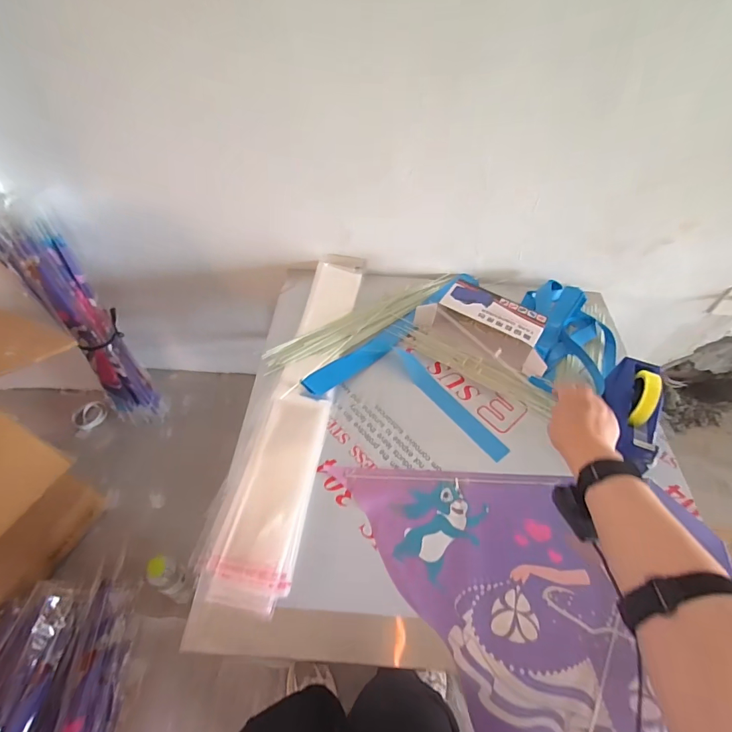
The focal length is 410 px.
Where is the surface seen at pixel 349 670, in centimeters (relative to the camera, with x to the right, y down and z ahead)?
(-3.6, 65.3, 88.0)

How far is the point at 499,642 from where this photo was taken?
550 millimetres

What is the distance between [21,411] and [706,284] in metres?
1.869

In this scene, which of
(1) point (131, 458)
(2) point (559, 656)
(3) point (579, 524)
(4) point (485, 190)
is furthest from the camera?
(1) point (131, 458)

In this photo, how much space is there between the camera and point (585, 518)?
457 millimetres

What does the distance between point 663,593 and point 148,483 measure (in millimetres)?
1107

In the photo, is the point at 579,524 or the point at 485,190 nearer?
the point at 579,524

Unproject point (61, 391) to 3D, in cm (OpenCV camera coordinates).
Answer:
(-94.1, 7.9, 126.7)

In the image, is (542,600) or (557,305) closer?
(542,600)

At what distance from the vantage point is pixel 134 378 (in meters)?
1.087

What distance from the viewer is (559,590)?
59.3cm

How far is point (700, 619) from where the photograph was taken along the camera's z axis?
11.75 inches

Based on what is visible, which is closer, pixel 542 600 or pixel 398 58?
pixel 542 600

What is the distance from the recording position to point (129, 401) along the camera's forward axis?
113.3 centimetres

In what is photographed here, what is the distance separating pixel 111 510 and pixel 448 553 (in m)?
0.866

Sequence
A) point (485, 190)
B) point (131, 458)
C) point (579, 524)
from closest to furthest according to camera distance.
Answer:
point (579, 524)
point (485, 190)
point (131, 458)

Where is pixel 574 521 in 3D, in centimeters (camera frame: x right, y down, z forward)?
(23.8, 17.7, 46.8)

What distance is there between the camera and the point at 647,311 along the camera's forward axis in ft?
3.370

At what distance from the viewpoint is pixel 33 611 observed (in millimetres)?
853

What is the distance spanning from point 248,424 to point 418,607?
0.394m

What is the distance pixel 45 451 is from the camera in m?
0.684

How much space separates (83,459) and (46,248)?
1.852 feet

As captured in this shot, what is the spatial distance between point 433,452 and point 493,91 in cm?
71.0
